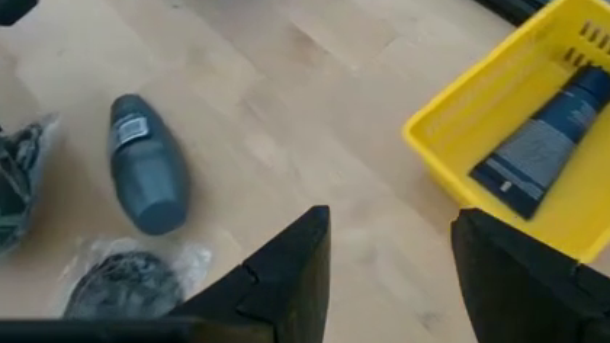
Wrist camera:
What's the z-distance of the surface at <172, 164> from the camera? Tell me briefly.
Maybe 302 mm.

What's the z-distance of the surface at <272, 85> from the camera? Tell me briefly.
Maybe 354 mm.

What's the z-distance of the surface at <118, 71> from the camera? Tell me briefly.
Maybe 385 mm.

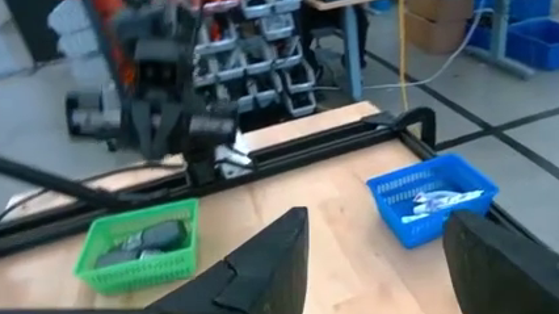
What's the z-distance of the surface at <467, 155> from the camera? Tell me briefly.
Maybe 2214 mm.

What's the z-distance of the surface at <61, 237> from the camera? Tell me briefly.
Maybe 731 mm.

What's the z-distance of the surface at <455, 72> from the camera? Tell me briefly.
Maybe 3195 mm.

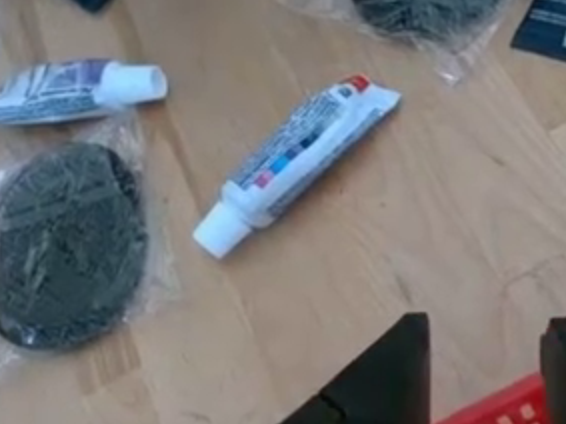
What's the z-distance of the surface at <491, 143> from the camera? Tell me briefly.
Maybe 253 mm.

What's the z-distance of the surface at <163, 371> from the camera? Tell me briefly.
Maybe 270 mm.

What's the z-distance of the surface at <115, 155> from the camera? Tell me briefly.
Maybe 319 mm.

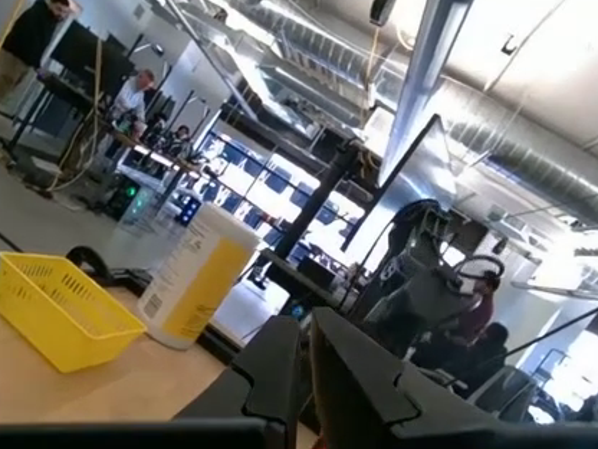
What's the z-distance of the surface at <269, 72> from the camera? Tell me briefly.
Maybe 4750 mm.

What's the z-distance of the surface at <584, 52> from the camera? Tell me briefly.
Maybe 2930 mm.

What's the z-distance of the surface at <526, 295> from the camera? Tell me briefly.
Maybe 4446 mm.

